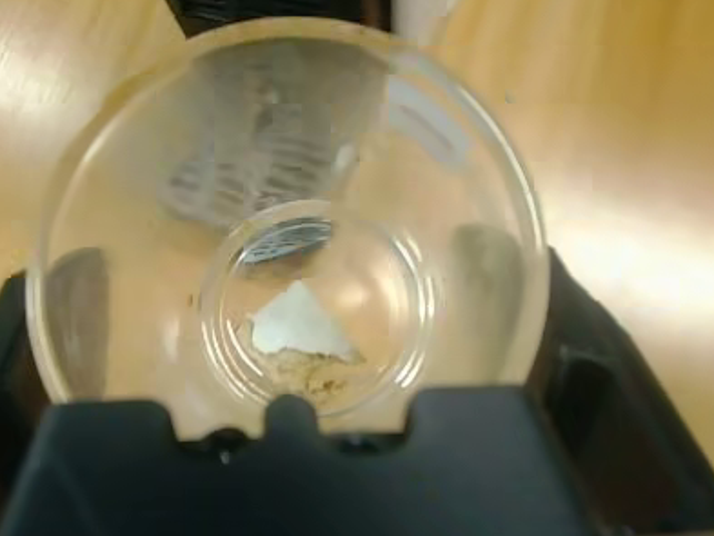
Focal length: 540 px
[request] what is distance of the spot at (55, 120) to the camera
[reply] It's roughly 26.7 centimeters from the lens.
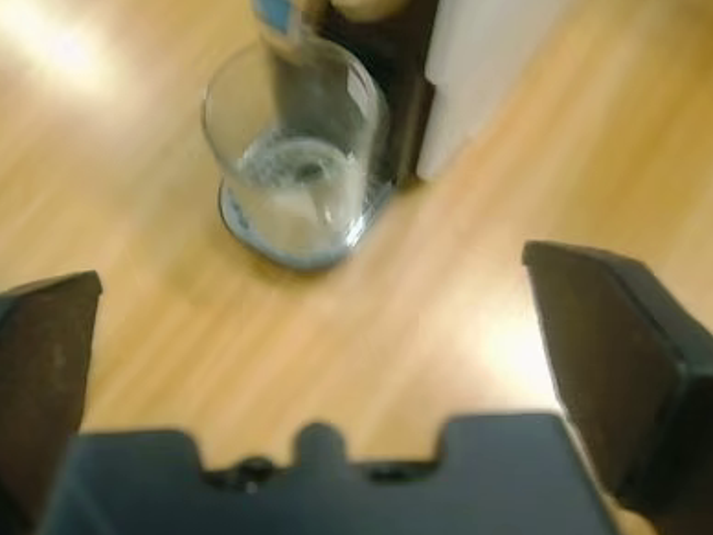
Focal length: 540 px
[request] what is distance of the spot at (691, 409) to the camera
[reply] It's roughly 7.7 centimeters from the lens.
